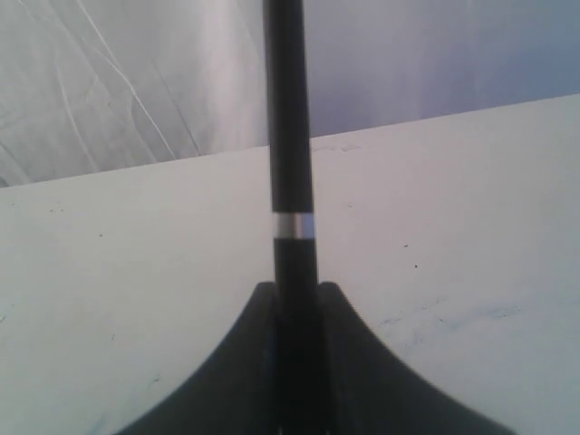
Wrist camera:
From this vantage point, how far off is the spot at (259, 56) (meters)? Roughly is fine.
~0.57 meters.
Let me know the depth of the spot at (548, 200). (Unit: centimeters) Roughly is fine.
~35 centimeters.
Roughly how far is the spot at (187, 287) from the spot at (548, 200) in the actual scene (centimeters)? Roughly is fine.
~31 centimeters.
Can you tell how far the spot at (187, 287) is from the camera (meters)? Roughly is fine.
~0.40 meters.
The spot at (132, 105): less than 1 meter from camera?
Yes.
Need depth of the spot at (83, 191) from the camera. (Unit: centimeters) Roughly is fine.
~62 centimeters.
